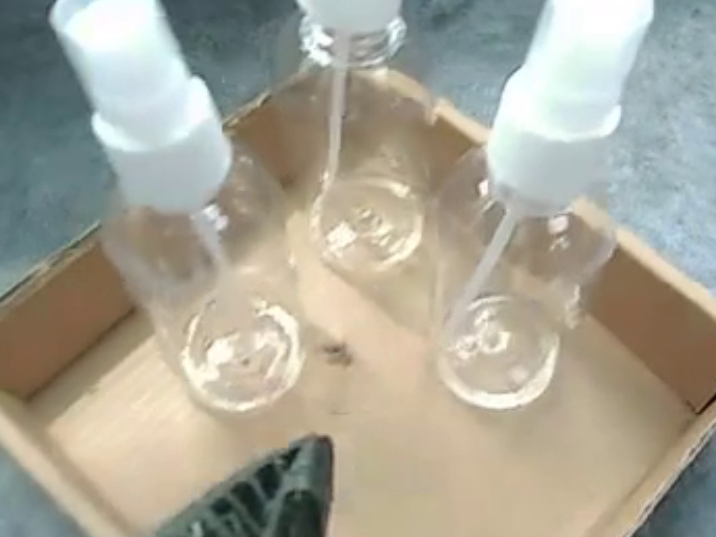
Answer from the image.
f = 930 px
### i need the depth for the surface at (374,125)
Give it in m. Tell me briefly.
Its depth is about 0.241 m.

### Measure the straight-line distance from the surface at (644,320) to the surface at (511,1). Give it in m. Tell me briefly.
The distance is about 0.146 m.

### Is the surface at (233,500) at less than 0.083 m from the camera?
no

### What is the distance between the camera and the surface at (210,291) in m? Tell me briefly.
Around 0.216 m.

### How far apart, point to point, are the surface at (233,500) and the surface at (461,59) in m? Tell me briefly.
The distance is about 0.258 m.

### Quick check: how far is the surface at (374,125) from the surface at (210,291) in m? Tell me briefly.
Roughly 0.062 m.

